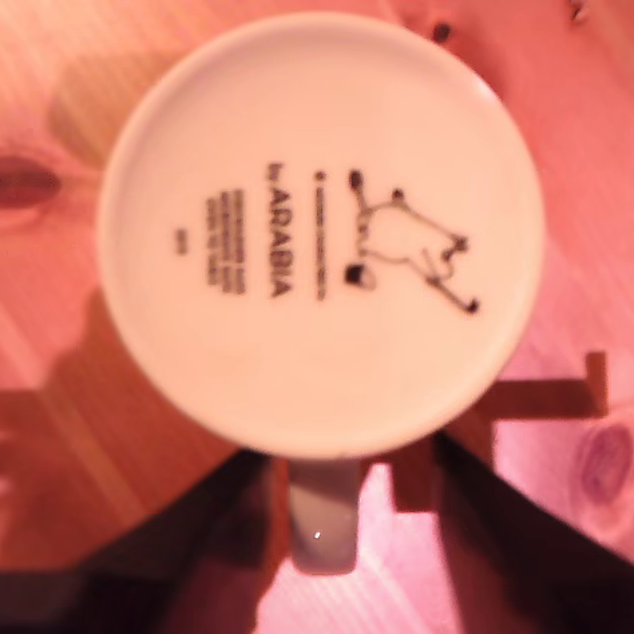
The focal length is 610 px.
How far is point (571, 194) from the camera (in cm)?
17.5
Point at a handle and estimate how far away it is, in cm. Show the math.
Location: (319, 514)
Edges: (290, 517), (357, 517)
Size in the image = 357 - 290 = 67 px
Real size ~ 1.3 cm
Depth = focal length * real size / size in the image = 610 * 1.3 / 67 = 11.8 cm
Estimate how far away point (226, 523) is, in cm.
9.6
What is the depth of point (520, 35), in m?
0.18
